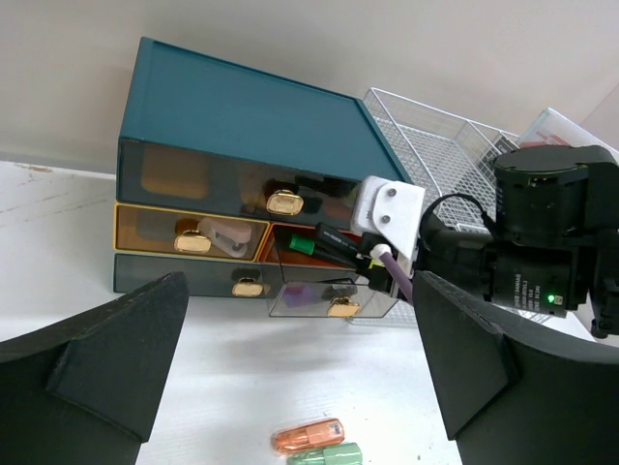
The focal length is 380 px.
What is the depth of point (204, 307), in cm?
50.7
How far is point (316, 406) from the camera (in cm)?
46.8
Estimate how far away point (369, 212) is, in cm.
26.4
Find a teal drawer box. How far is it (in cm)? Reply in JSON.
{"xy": [222, 138], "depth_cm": 38.2}
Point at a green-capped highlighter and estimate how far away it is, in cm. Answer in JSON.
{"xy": [340, 450], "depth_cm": 43.0}
